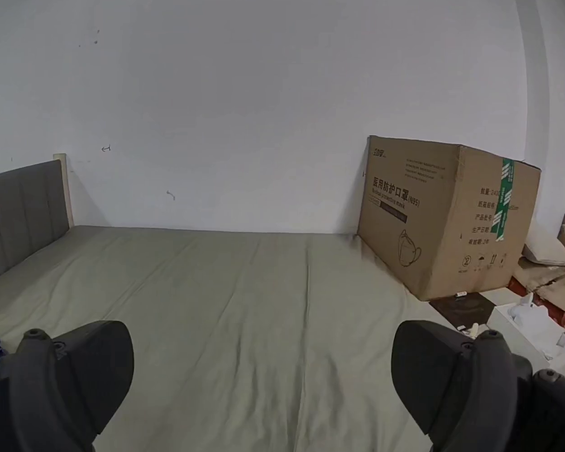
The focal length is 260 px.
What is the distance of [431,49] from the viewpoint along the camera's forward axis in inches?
39.39

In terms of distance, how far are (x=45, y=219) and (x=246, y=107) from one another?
1.040 meters

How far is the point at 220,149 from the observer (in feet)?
3.482

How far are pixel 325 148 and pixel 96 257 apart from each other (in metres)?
1.065

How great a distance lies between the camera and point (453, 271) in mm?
718

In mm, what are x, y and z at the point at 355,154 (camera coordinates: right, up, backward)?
(351, 331, -1161)

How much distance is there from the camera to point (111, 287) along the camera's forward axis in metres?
0.643

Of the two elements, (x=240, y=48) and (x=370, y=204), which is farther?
(x=370, y=204)

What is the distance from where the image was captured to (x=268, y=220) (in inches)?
47.34

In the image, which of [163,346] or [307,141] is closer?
[163,346]

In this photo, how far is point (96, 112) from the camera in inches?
35.35

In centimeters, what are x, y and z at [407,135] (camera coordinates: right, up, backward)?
(64.3, 44.7, -115.9)

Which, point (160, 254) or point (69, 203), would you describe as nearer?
point (160, 254)

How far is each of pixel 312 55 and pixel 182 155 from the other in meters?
0.735

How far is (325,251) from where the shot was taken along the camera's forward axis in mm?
1051

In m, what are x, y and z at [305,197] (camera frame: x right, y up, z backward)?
(0.108, 0.134, -1.193)

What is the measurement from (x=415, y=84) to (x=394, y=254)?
2.828 ft

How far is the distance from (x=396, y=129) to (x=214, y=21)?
3.253 feet

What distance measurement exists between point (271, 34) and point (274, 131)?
44.8 cm

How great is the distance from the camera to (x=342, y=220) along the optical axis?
1.263 metres

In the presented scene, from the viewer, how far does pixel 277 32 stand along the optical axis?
911 mm
